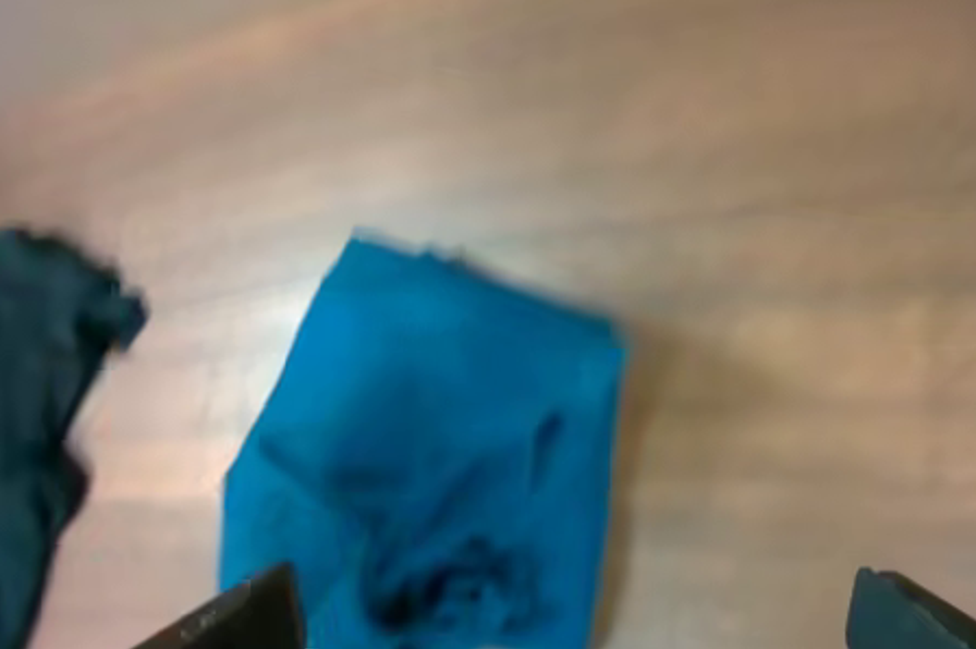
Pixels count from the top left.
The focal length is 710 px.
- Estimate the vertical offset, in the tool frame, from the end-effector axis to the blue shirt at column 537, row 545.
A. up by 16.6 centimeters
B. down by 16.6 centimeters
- B.
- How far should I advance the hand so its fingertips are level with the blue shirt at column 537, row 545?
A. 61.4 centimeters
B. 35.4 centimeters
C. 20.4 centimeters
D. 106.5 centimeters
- C.
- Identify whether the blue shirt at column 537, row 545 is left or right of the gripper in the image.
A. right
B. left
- B.
